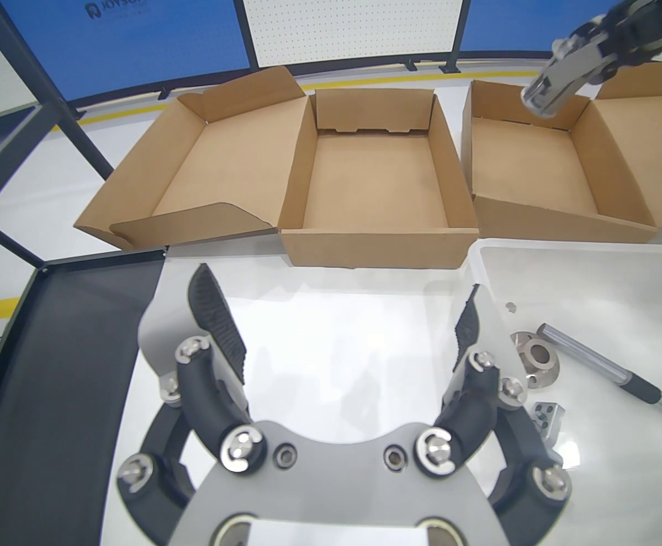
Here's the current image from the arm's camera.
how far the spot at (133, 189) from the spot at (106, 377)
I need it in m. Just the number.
0.244
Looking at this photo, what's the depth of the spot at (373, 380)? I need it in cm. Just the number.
26.2
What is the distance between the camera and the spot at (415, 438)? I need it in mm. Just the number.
61
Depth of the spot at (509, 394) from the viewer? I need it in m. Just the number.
0.078
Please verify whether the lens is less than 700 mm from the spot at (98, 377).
Yes.
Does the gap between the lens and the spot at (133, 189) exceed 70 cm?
No.
